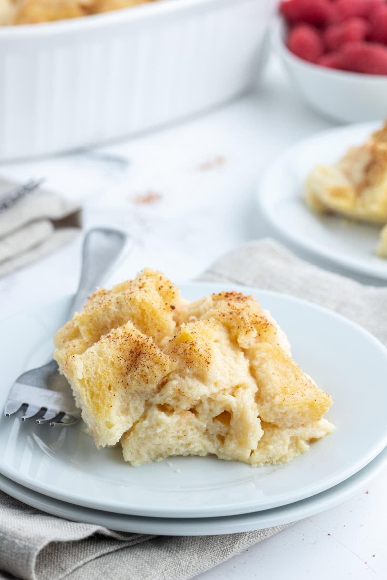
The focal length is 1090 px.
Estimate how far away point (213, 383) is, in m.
0.413
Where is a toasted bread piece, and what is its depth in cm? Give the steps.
Position in the image: (116, 381)
Endpoints: (92, 434), (140, 332)
Span in the image = √((140 - 92)² + (434 - 332)²) = 113 px
Actual span ≈ 4.3 cm
Distance = focal length · actual span / span in the image = 1090 · 4.3 / 113 = 41.5 cm
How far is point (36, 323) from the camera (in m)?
0.482
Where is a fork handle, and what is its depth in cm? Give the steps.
Position in the image: (98, 261)
Endpoints: (68, 316), (115, 229)
Span in the image = √((115 - 68)² + (316 - 229)²) = 99 px
Actual span ≈ 4.9 cm
Distance = focal length · actual span / span in the image = 1090 · 4.9 / 99 = 53.9 cm
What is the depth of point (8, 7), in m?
0.731
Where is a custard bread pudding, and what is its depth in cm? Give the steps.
Position in the image: (188, 376)
Endpoints: (56, 334), (332, 427)
Span in the image = √((332 - 56)² + (427 - 334)²) = 291 px
Actual span ≈ 11.2 cm
Distance = focal length · actual span / span in the image = 1090 · 11.2 / 291 = 42.0 cm
